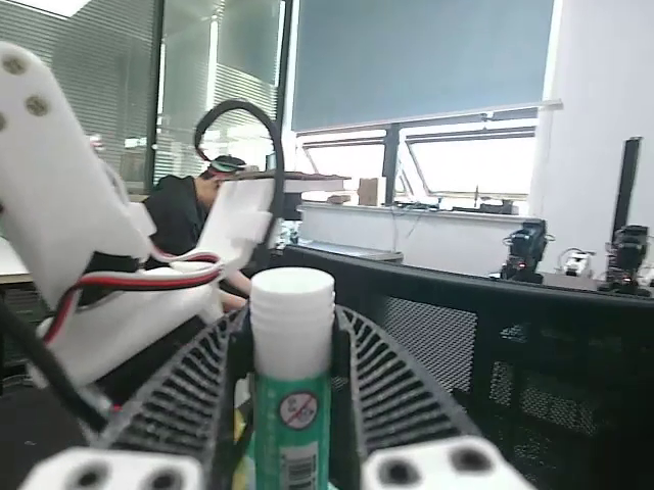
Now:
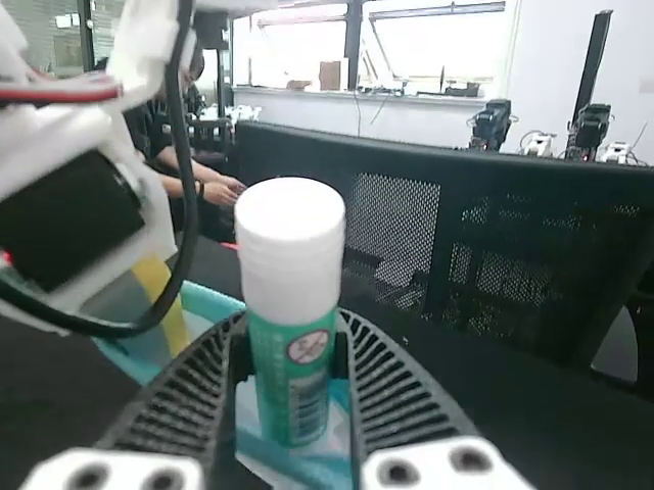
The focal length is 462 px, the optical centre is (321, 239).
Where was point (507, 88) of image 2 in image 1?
[541, 207]
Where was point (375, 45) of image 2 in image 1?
[411, 165]
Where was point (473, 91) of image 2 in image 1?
[508, 208]
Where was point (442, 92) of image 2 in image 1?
[477, 208]
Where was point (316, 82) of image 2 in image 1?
[354, 197]
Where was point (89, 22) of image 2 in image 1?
[154, 146]
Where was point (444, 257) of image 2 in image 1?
[482, 383]
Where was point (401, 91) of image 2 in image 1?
[436, 207]
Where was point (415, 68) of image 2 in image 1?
[450, 185]
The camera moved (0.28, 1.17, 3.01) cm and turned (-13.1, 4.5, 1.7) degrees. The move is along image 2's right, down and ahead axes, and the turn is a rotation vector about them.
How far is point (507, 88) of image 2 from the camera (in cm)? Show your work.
Match in image 1: (541, 207)
Lens distortion: small
Without the rotation = (541, 207) rotated by (13.1, -4.5, -1.7) degrees = (504, 94)
Shift in y = 94 - 88 = 6 px, too small to triangulate
Depth by eye ≈ 215.5 cm
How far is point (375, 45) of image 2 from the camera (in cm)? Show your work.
Match in image 1: (411, 165)
Lens distortion: small
Without the rotation = (411, 165) rotated by (13.1, -4.5, -1.7) degrees = (374, 50)
Shift in y = 50 - 45 = 5 px, too small to triangulate
Depth by eye ≈ 254.1 cm
